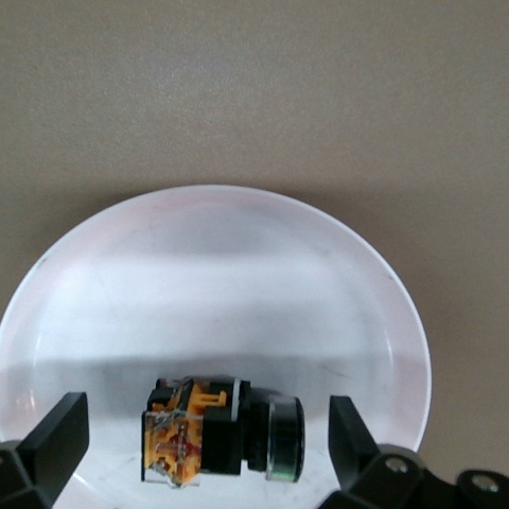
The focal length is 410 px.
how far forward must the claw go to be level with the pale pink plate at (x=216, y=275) 21 millimetres
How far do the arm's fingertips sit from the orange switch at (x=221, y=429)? 11 millimetres
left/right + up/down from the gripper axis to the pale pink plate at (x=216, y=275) right 1 millimetre and up 49 millimetres
